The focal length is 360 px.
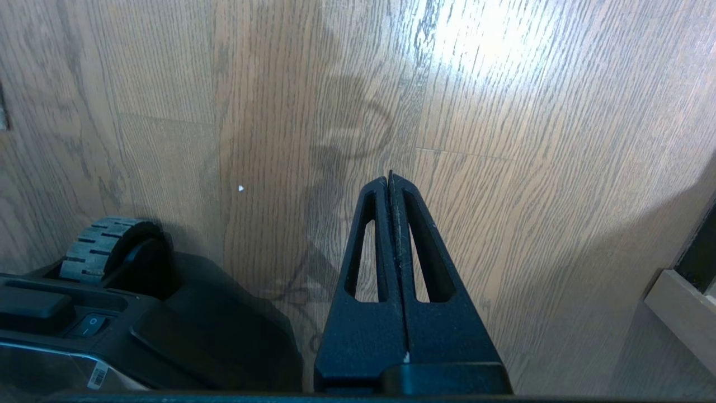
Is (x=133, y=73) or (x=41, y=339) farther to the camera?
(x=133, y=73)

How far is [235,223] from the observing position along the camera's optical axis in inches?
20.13

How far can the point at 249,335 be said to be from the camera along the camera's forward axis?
1.561 feet

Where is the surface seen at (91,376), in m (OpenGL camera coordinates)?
(-0.220, -0.145, -0.293)

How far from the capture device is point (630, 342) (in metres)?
0.548

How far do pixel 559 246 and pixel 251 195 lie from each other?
1.407 ft

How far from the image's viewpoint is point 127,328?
0.314 m

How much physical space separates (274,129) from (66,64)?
266 mm

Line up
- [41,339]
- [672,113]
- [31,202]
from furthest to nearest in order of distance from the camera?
1. [31,202]
2. [672,113]
3. [41,339]

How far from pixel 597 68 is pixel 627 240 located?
23.8 cm

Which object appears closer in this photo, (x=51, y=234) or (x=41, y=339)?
(x=41, y=339)

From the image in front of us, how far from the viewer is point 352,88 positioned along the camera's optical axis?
42.7cm

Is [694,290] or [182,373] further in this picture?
[694,290]

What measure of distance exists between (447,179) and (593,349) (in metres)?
0.379

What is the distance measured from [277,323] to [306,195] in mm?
232

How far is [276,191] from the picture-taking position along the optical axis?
0.487 m

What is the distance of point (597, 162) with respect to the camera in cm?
44.3

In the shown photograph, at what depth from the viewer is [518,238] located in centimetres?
49.2

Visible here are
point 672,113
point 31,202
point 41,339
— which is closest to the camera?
point 41,339

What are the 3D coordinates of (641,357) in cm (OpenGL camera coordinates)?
(45.0, -25.0, -56.0)

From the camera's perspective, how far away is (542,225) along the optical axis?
482mm

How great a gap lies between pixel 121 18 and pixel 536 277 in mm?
631

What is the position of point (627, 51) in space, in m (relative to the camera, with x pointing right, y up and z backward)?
(0.298, 0.164, -0.392)
